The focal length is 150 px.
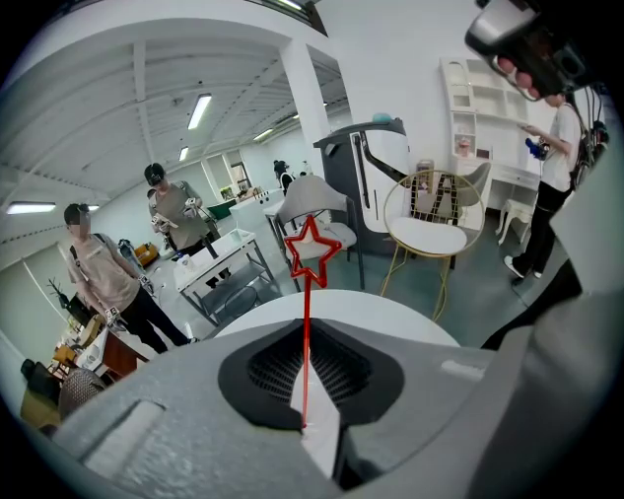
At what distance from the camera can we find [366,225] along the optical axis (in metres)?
1.223

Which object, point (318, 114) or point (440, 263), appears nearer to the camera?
point (440, 263)

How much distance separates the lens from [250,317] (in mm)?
312

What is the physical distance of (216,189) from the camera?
16.888ft

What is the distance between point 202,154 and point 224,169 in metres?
1.072

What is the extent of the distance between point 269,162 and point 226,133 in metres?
1.980

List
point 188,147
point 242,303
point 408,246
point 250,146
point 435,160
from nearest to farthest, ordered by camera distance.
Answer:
point 408,246 < point 242,303 < point 435,160 < point 188,147 < point 250,146

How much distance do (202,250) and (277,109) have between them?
4680 millimetres

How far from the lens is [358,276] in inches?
47.54

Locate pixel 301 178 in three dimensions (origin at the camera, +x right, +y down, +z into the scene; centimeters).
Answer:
(-8.0, -53.6, 104.4)

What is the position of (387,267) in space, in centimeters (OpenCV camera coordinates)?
(65.6, 16.0, 120.7)

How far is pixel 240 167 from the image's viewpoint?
535.5cm

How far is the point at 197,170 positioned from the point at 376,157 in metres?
6.514

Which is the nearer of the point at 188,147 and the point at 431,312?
the point at 431,312

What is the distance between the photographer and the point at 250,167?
5.146m

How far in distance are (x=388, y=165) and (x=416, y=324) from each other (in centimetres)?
104.2

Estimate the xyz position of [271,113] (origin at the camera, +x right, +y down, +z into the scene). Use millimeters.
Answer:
(-1205, -4118, 3458)

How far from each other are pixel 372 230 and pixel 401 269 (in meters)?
0.418

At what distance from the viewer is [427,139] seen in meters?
1.499

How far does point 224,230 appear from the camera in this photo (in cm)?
389.9

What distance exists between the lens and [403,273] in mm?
1104

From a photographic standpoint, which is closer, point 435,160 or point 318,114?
point 318,114

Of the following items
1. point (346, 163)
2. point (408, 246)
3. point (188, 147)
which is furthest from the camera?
point (188, 147)
